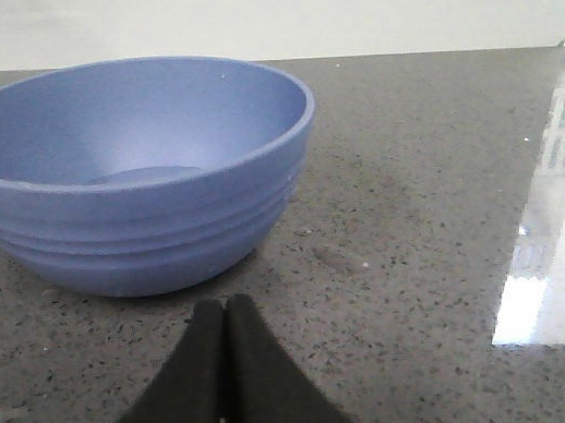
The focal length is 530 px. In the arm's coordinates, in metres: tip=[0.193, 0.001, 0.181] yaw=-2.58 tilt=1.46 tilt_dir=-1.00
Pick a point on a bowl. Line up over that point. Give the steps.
Bowl: pixel (131, 172)
Going straight down, the gripper lands: below the picture
Error right in the picture: about -0.053 m
Error up in the picture: about 0.176 m
Picture right, in the arm's axes = (cos(yaw), sin(yaw)) = (cos(-2.58), sin(-2.58)) = (-0.846, -0.533)
Picture up, in the arm's axes = (-sin(yaw), cos(yaw)) = (0.533, -0.846)
Move = error right * picture right + error up * picture up = -0.053 * (-0.846, -0.533) + 0.176 * (0.533, -0.846) = (0.139, -0.121) m
New position = tip + move = (0.193, 0.001) + (0.139, -0.121) = (0.332, -0.120) m
Distance to move = sqrt(0.139^2 + (-0.121)^2) = 0.184 m
Lined up before moving (within 0.02 m)? 0.184 >= 0.02, so no
